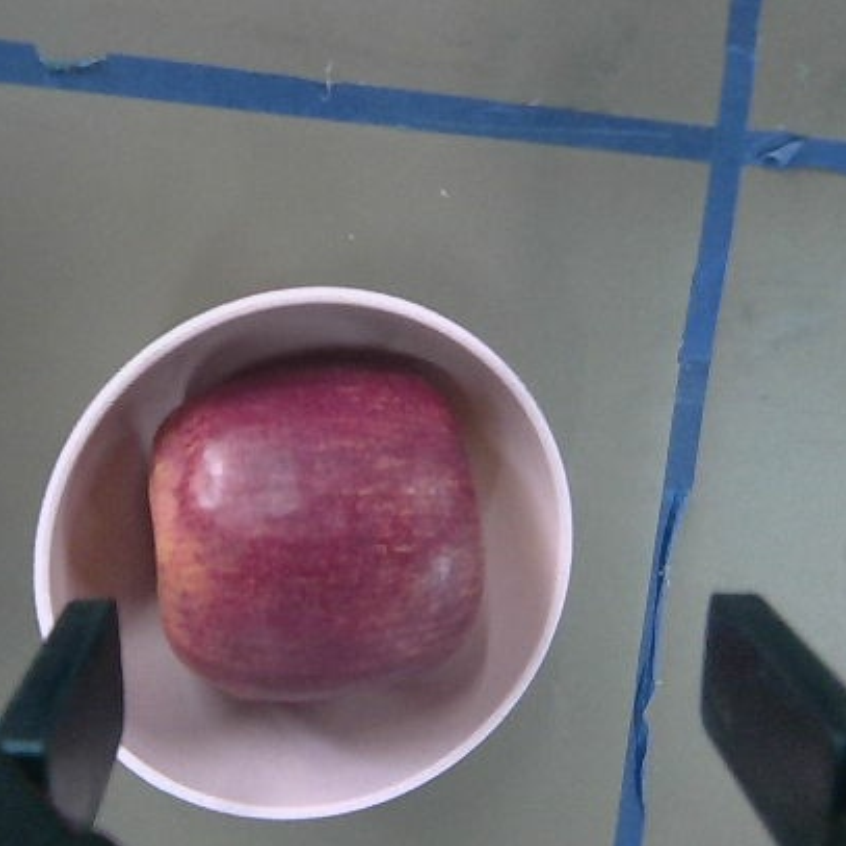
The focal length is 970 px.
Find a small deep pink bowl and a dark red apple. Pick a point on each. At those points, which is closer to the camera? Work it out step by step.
Small deep pink bowl: at (337, 755), depth ~ 23.8 cm
Dark red apple: at (314, 512), depth ~ 19.9 cm
Compare the depths: 19.9 < 23.8
Closer to the camera: dark red apple
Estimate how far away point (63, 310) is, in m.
0.245
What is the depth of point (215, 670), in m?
0.205
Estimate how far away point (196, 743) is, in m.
0.229
